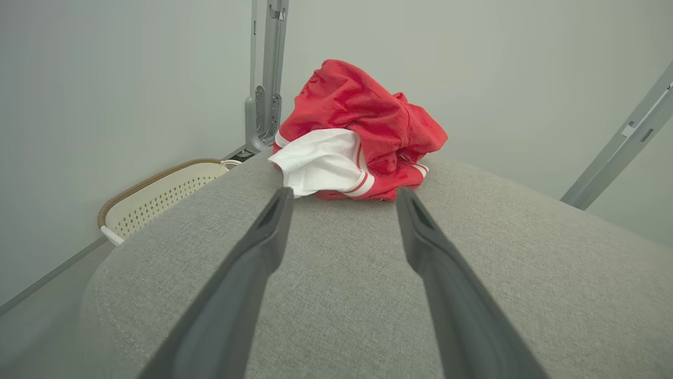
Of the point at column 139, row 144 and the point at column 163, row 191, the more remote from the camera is the point at column 163, row 191.
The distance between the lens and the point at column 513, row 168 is 0.732 m.
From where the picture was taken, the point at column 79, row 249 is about 0.492 m away.
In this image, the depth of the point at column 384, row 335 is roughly 0.200 m.
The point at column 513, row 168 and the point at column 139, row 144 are 0.955 m apart.
